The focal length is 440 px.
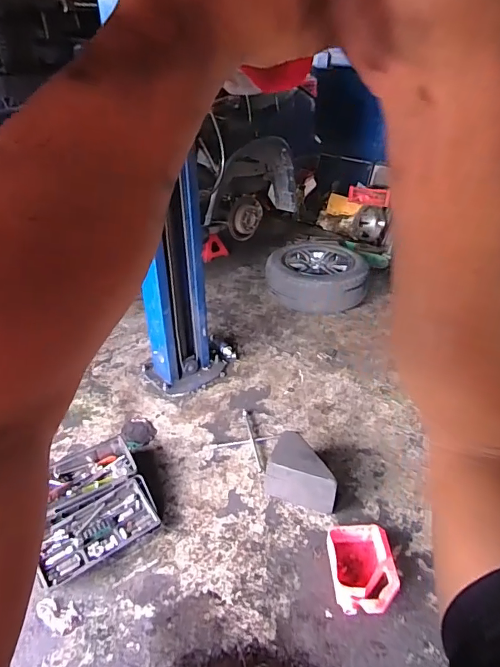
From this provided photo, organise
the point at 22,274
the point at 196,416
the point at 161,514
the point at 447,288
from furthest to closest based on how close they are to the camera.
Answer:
the point at 196,416 → the point at 161,514 → the point at 447,288 → the point at 22,274

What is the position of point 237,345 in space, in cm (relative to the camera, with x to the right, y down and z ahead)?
(-7.8, 7.4, 272.6)

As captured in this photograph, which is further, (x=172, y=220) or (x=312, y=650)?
(x=172, y=220)

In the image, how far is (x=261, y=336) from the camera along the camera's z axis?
289.0 centimetres

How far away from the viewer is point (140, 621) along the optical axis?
1420mm

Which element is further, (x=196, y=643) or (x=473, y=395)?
(x=196, y=643)

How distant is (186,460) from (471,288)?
186.8cm

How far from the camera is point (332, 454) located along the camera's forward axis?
2.037 m

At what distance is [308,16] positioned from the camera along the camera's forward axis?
23.4cm

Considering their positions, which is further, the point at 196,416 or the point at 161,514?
the point at 196,416

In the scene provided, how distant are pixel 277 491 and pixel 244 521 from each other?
0.175 m

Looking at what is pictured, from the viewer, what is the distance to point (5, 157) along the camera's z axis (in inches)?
7.47

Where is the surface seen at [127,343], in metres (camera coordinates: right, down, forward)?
(-0.749, 0.063, 2.683)

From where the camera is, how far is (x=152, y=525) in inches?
65.36

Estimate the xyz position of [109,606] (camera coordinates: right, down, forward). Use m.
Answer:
(-0.465, 0.905, 1.460)

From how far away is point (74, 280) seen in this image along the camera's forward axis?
0.665 feet

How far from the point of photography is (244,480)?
1858mm

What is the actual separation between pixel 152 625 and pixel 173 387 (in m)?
1.145

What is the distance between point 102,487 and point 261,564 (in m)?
0.684

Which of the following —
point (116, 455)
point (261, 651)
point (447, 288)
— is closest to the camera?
point (447, 288)

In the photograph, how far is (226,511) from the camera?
5.718ft

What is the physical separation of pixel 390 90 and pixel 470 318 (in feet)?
0.421

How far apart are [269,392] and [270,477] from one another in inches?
25.42
